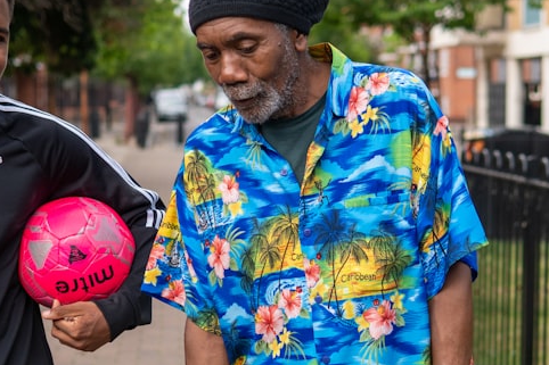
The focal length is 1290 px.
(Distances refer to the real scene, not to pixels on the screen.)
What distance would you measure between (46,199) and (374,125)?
0.87 meters

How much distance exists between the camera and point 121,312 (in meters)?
2.99

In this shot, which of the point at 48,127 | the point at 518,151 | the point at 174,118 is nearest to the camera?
the point at 48,127

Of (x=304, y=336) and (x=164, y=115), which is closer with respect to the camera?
(x=304, y=336)

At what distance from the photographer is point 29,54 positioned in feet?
71.0

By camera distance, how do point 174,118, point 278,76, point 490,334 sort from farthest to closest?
point 174,118
point 490,334
point 278,76

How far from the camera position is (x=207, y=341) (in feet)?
8.83

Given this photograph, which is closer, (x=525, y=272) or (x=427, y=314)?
(x=427, y=314)

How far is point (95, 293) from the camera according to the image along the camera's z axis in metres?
3.03

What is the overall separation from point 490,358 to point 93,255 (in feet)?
17.6

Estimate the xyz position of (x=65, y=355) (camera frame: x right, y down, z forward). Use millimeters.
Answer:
(-1471, 1218, 9027)

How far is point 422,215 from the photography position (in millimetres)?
2592

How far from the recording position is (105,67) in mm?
36832

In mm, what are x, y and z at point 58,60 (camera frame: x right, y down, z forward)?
(-3496, -1970, 20987)

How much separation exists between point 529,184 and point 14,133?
163 inches

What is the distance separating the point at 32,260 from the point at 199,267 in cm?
43

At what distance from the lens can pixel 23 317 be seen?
9.64 ft

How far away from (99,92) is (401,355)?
6891 cm

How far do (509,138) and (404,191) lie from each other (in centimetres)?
1437

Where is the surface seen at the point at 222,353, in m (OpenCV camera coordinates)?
(-0.11, 0.36, 2.69)

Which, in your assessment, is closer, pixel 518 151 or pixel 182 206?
pixel 182 206

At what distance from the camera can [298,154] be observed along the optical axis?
2.64 meters

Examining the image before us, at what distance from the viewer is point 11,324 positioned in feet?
9.54
